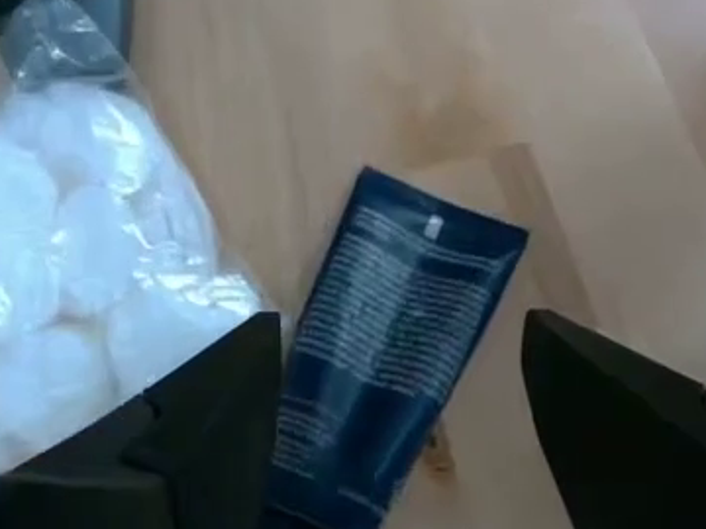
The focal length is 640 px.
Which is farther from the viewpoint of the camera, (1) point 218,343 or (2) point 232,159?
(2) point 232,159

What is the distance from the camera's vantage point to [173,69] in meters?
0.168

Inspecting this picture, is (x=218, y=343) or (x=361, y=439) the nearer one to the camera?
(x=218, y=343)

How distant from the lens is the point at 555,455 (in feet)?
0.313

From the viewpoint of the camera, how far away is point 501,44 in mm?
170

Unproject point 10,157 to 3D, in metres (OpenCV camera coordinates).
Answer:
(-0.073, -0.023, 0.136)

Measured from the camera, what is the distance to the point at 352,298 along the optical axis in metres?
0.141

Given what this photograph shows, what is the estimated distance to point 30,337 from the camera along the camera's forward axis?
130 millimetres

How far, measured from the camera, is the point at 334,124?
16.4 centimetres

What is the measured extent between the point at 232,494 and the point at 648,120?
5.61 inches

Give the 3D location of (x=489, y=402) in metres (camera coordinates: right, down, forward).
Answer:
(0.031, 0.031, 0.148)

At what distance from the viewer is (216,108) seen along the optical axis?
6.51 inches

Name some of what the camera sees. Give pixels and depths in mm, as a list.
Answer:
- dark blue tube (391,349): 138 mm

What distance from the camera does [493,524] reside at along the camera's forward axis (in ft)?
0.464

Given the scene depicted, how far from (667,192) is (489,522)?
0.091m

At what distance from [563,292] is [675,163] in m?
0.046

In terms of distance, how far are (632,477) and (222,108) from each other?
13.0 cm

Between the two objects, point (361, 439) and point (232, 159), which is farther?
point (232, 159)
